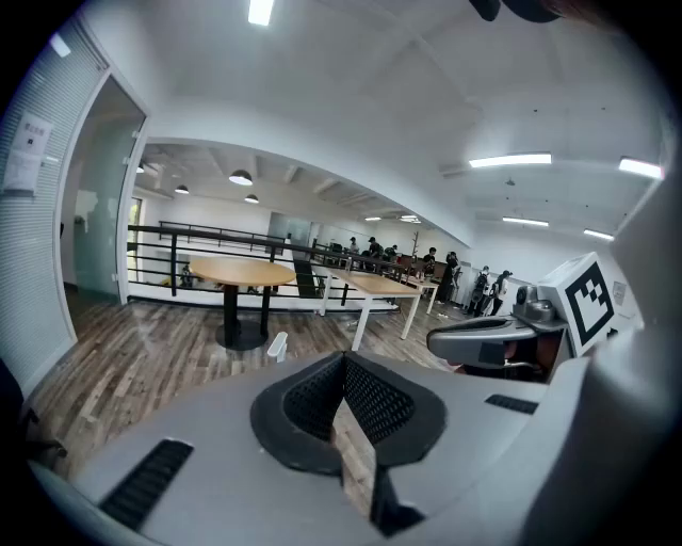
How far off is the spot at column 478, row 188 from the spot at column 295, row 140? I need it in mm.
~4309 millimetres.

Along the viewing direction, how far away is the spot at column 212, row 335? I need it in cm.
~131.7 centimetres.

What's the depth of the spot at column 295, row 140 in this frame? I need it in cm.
~179.5 centimetres.

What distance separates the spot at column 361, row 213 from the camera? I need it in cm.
~633.1 centimetres.

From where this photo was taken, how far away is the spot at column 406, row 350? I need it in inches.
~75.0 inches.

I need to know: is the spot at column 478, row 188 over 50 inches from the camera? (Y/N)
Y.

